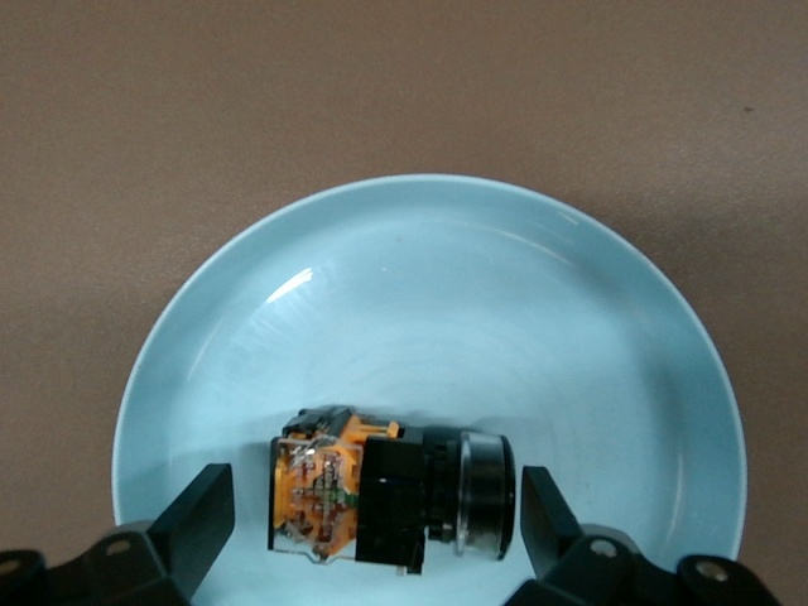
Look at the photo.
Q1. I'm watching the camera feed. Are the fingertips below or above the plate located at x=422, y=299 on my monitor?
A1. Below

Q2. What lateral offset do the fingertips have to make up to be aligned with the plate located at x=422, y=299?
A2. Right 0.015 meters

